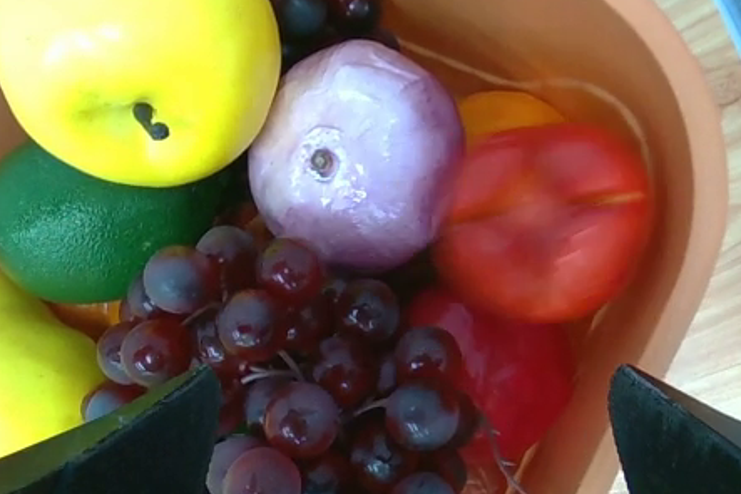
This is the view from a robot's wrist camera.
Operator: If objects in the photo were listed from top to bottom, which of the green fruit at <71, 233> or the yellow apple would come later?
Robot: the green fruit
Operator: Is the green fruit at <71, 233> neither right of the centre nor in the exact middle of the photo?
Robot: yes
Operator: Is 'go right' good advice for getting the gripper to the green fruit at <71, 233>, judging by the camera view?
Robot: no
Operator: Pushed sideways the long way to the frame's border, which border does the yellow apple hit, left or right?
Robot: right
Operator: If this photo were printed mirror-reversed across a two-page spread, which page would the yellow apple be on, left or right?
Robot: right
